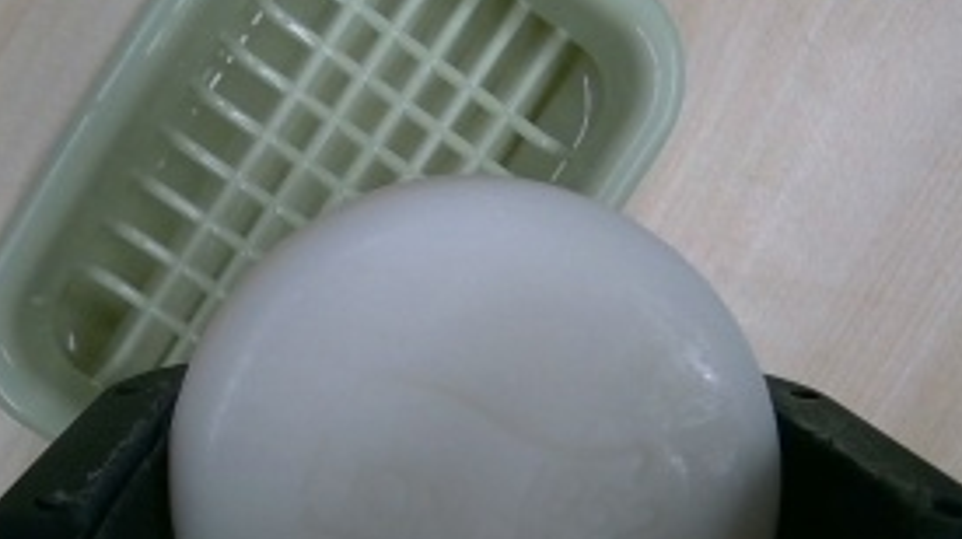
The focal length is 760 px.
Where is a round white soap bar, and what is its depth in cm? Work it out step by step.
Pixel: (477, 453)
Edge pixels: (173, 479), (774, 479)
Apparent size = 774 - 173 = 601 px
Actual size ≈ 6.1 cm
Depth = focal length * actual size / apparent size = 760 * 6.1 / 601 = 7.7 cm
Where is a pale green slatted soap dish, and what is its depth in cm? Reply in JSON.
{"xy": [330, 71], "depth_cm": 15.2}
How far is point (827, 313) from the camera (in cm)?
16.6
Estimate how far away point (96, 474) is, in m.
0.070
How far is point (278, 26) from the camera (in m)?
0.150
